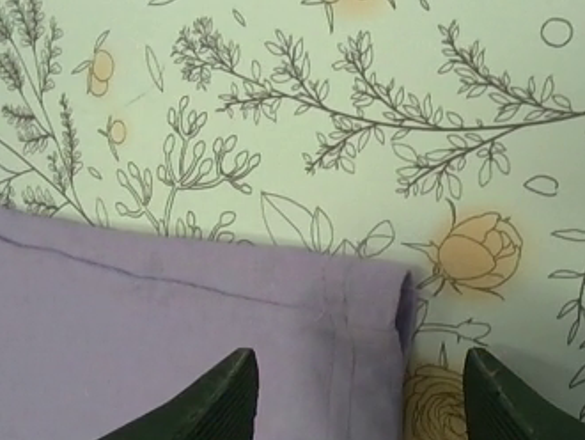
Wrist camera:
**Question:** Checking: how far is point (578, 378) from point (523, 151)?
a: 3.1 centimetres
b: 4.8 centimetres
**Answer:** b

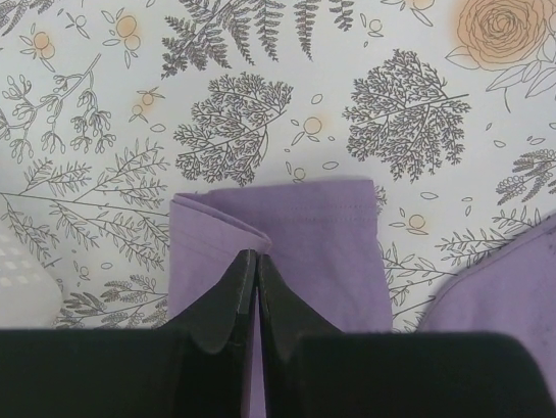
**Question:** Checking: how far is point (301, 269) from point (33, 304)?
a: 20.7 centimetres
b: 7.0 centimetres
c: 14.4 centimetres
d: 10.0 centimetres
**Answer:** c

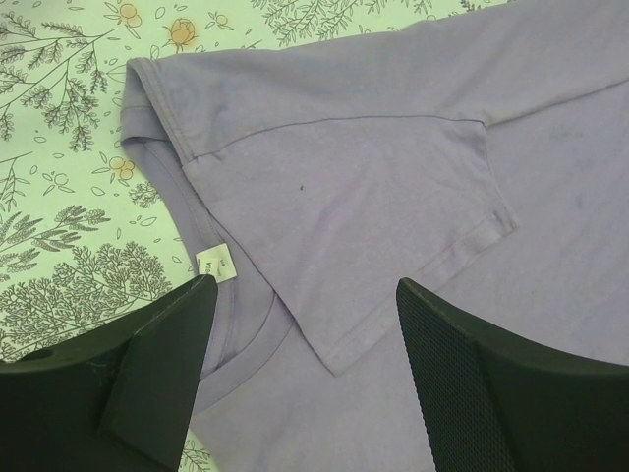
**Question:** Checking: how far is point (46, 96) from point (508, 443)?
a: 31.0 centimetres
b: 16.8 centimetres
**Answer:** a

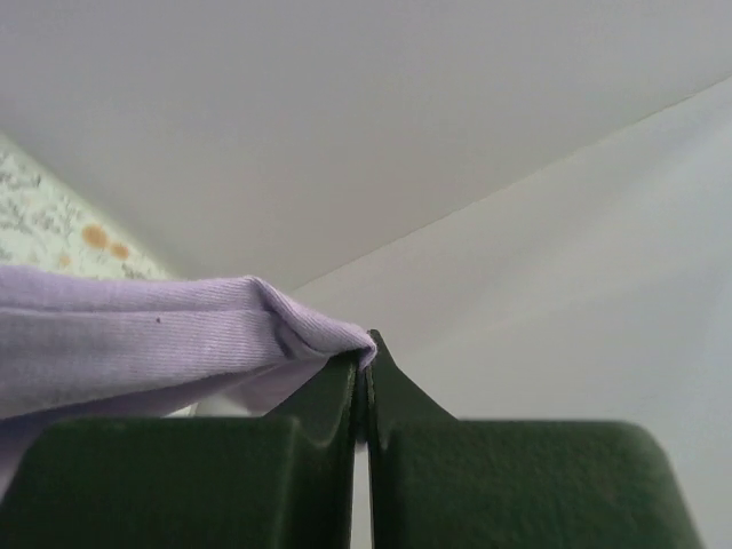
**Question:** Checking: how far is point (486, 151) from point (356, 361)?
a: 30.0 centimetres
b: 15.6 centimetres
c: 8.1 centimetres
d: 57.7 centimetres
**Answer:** d

